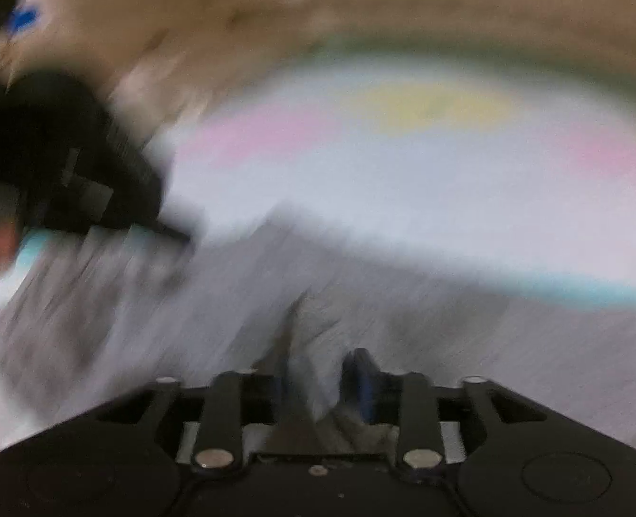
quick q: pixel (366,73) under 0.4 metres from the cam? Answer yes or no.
No
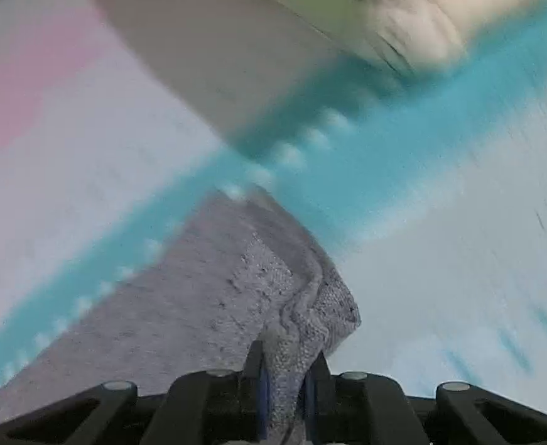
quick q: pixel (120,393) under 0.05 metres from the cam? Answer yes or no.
No
